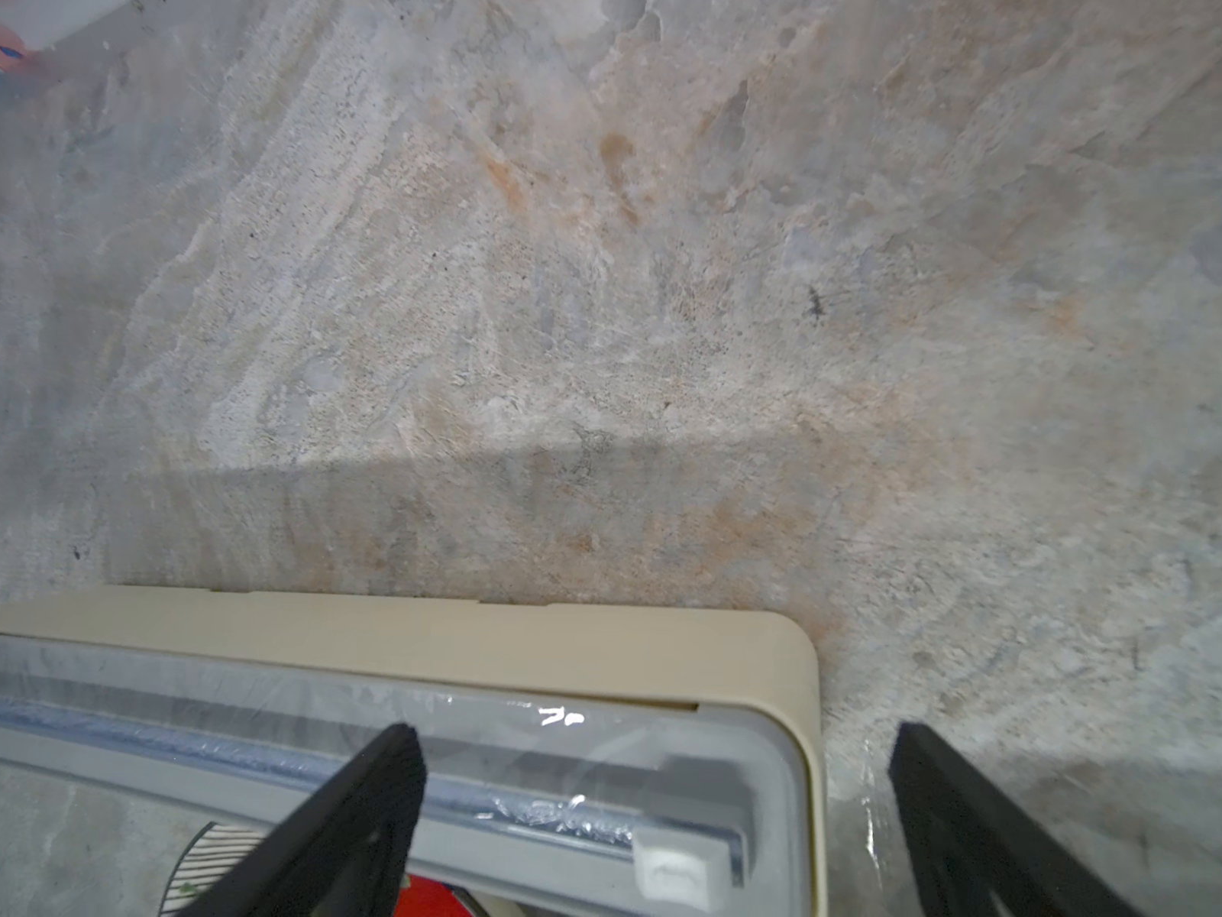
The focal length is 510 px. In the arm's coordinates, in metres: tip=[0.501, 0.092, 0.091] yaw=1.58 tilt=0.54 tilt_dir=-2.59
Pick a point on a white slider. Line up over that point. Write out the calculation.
White slider: at (674, 869)
Spot straight below the gripper: (689, 717)
Gap right in the picture ~ -0.001 m
Gap up in the picture ~ -0.025 m
Picture right, in the arm's axes = (cos(yaw), sin(yaw)) = (cos(1.58), sin(1.58)) = (-0.009, 1.000)
Picture up, in the arm's axes = (-sin(yaw), cos(yaw)) = (-1.000, -0.009)
Move = gap right * picture right + gap up * picture up = -0.001 * (-0.009, 1.000) + (-0.025) * (-1.000, -0.009) = (0.025, -0.001) m
Target = tip + move = (0.501, 0.092) + (0.025, -0.001) = (0.526, 0.091) m
Distance to move = sqrt(0.025**2 + (-0.001)**2) = 0.025 m
Lined up before moving (within 0.02 m)? 0.025 >= 0.02, so no
